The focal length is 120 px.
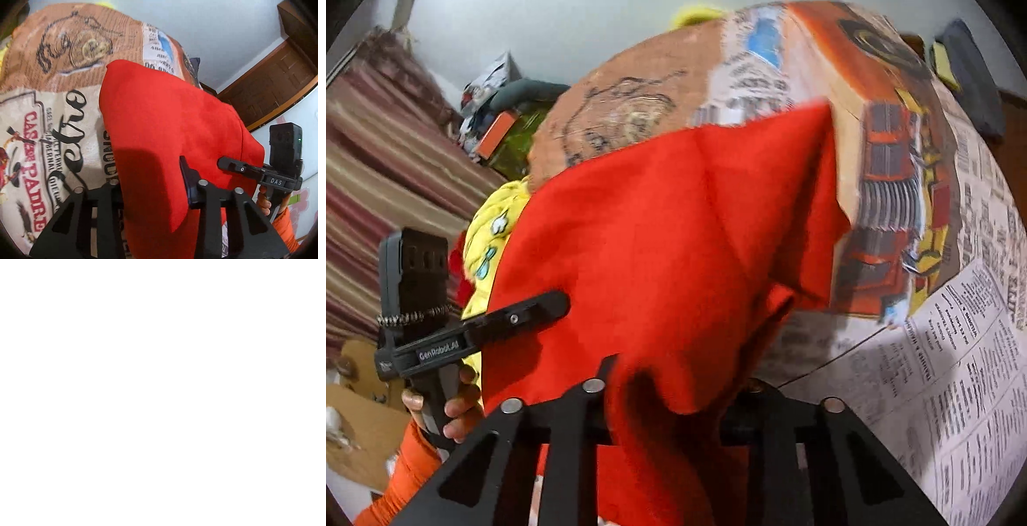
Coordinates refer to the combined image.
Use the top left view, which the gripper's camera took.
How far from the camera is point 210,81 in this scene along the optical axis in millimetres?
1741

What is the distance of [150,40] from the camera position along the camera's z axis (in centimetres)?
34.7

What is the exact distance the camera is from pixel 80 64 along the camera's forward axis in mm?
231

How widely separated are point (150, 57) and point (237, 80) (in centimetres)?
189.3

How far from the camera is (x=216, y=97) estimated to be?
1.92 metres

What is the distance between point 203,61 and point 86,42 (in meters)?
1.51

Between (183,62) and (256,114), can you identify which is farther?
(256,114)

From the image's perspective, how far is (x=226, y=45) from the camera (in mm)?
1083

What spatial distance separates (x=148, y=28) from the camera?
1.268 feet

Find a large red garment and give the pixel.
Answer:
[159,123]

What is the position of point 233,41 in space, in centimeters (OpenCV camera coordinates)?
(93.6, -108.4, 100.4)

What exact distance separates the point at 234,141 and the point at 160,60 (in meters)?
0.29

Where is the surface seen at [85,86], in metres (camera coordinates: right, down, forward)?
(-0.159, -0.091, 0.221)

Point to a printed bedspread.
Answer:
[39, 123]

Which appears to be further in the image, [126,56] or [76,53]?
[126,56]

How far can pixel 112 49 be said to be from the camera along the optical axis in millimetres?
278

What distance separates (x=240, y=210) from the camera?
0.04 metres

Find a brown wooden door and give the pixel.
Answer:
(278, 79)

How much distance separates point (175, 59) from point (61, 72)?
357mm

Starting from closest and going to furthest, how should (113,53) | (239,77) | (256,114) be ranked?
1. (113,53)
2. (256,114)
3. (239,77)
